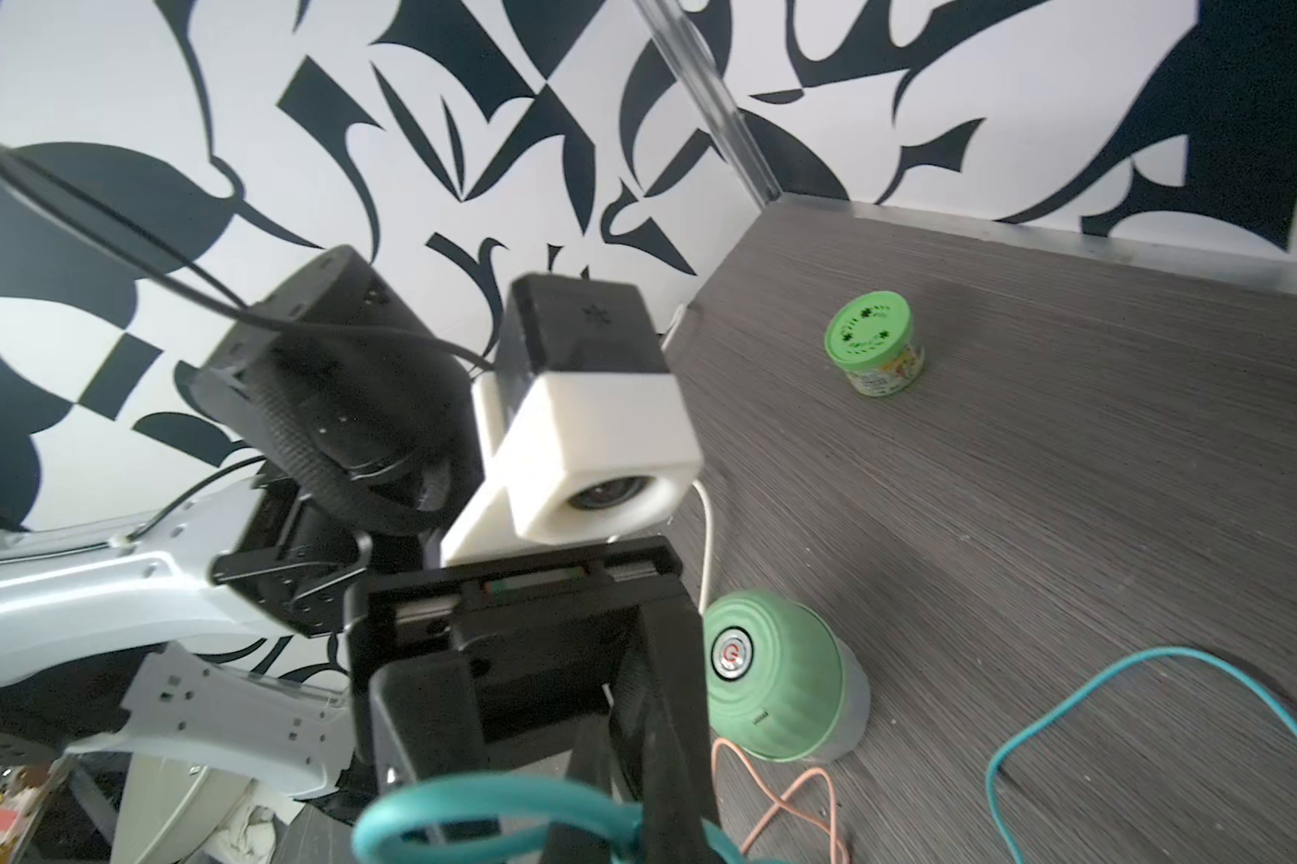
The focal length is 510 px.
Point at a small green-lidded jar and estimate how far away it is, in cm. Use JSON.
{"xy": [873, 349], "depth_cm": 39.7}
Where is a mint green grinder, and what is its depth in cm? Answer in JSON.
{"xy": [788, 688], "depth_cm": 26.7}
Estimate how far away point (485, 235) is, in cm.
62.9
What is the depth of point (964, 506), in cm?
35.4
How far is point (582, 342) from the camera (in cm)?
9.5
